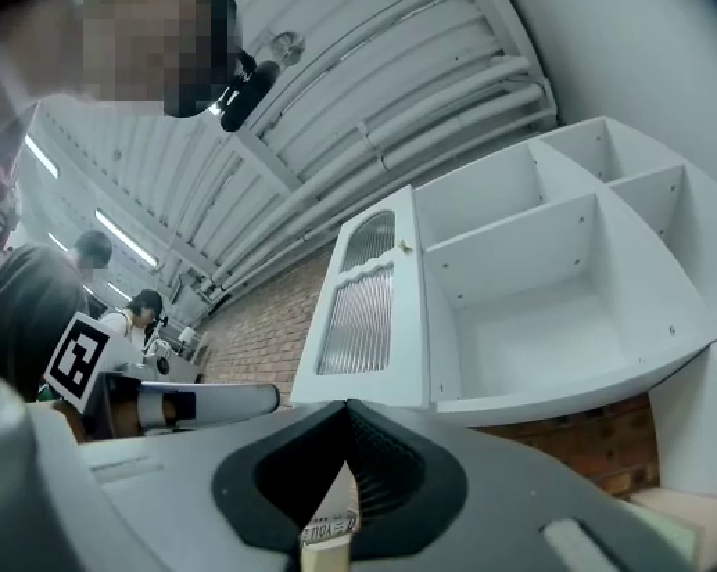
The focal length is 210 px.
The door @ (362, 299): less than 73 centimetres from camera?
yes
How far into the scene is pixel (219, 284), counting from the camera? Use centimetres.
233.3 centimetres
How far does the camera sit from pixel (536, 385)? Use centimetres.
35.3 centimetres
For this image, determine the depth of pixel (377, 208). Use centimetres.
68.8 centimetres
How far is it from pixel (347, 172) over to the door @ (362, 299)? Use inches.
47.8 inches
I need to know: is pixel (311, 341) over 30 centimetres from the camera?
yes
